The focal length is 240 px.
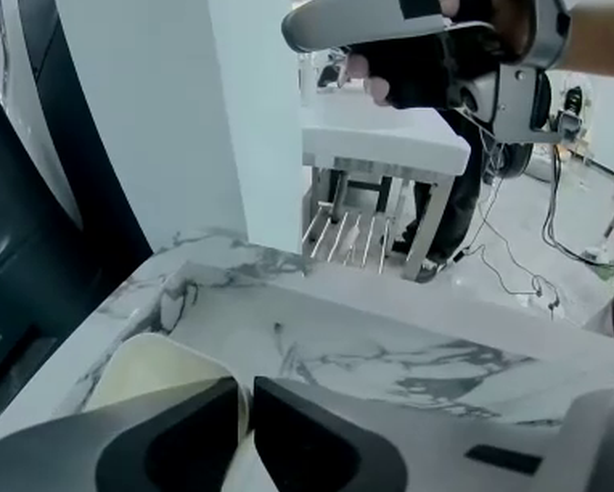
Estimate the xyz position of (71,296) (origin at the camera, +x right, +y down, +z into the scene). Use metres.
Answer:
(-0.427, 0.094, 0.308)

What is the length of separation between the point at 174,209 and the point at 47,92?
1.637 ft

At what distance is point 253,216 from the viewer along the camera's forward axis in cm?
29.1

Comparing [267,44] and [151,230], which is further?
[151,230]

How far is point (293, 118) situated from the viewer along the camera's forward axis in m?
0.353

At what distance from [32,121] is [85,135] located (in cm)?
23.4

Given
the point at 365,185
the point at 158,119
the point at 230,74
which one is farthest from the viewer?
the point at 365,185

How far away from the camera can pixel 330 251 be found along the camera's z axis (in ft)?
3.322

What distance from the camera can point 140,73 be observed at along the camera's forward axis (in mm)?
185

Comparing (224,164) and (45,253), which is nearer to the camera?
(224,164)

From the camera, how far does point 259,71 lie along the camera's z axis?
0.232 metres

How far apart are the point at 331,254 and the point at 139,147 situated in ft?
2.708

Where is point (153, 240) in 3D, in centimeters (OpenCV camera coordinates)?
(-27.3, -1.2, 37.8)

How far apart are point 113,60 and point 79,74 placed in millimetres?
90

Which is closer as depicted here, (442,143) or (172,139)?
(172,139)

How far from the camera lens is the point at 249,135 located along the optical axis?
0.244 meters

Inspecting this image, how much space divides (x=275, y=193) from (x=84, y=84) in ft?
1.037

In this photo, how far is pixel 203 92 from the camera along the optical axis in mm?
189

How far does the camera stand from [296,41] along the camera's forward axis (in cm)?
11.0

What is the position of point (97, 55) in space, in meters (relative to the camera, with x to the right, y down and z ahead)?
(-0.229, -0.237, 0.176)

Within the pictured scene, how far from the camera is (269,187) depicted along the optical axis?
12.59 inches

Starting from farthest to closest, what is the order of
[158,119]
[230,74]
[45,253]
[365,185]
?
[365,185], [45,253], [158,119], [230,74]

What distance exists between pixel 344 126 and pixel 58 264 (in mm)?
574
